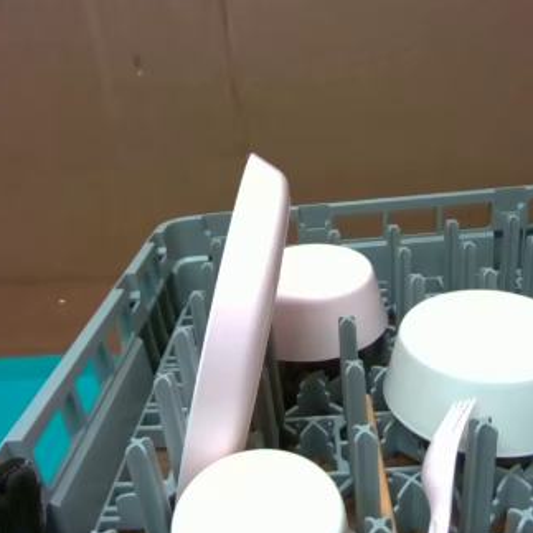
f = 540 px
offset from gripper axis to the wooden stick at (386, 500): 4.6 cm to the right, then 13.4 cm down
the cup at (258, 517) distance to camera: 16.5 cm
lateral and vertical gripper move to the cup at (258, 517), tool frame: 1.1 cm to the left, then 6.1 cm down
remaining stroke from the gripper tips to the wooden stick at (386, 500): 12.8 cm
